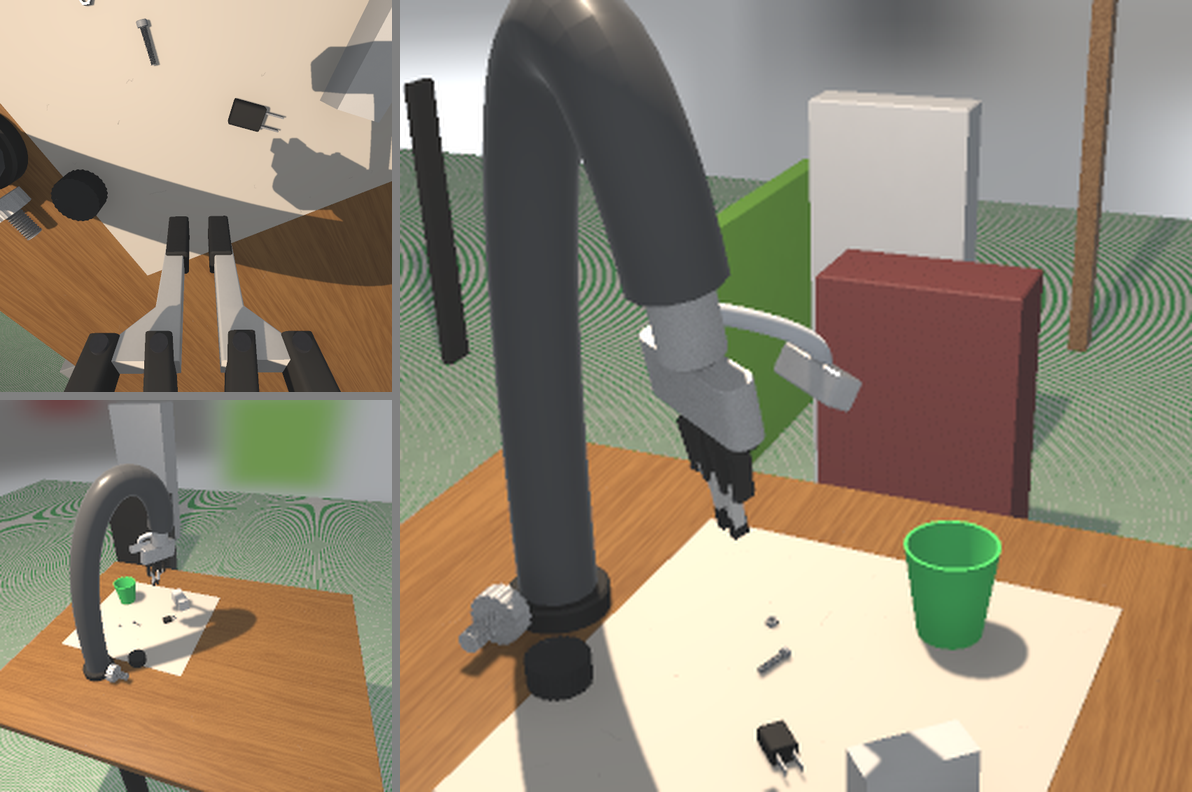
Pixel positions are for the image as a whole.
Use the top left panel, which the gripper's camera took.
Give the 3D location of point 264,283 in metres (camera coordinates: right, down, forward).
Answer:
(0.093, 0.118, 0.361)

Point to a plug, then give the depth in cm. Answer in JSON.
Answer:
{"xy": [249, 116], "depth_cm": 23.9}

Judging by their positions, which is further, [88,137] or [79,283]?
[79,283]

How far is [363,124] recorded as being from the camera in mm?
251

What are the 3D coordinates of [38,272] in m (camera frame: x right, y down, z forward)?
(-0.225, 0.109, 0.380)

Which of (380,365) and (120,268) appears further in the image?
(380,365)

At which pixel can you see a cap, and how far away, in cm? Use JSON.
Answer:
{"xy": [79, 195], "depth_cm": 28.2}

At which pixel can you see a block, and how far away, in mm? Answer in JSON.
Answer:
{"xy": [365, 67], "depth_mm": 193}

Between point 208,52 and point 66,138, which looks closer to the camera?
point 208,52

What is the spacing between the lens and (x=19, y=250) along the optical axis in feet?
1.187

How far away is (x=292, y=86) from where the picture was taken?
0.239 metres

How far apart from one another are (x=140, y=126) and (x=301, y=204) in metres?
0.193

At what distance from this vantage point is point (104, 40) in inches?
9.13

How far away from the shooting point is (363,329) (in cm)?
39.3

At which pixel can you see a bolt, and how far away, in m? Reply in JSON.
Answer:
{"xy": [146, 39], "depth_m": 0.224}

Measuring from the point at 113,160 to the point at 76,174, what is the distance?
41 mm

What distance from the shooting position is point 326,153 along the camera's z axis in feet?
0.877

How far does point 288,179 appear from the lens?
28.4cm

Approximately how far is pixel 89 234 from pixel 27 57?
0.202 metres

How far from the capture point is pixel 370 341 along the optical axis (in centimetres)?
40.5

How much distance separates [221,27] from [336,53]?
3.92 inches
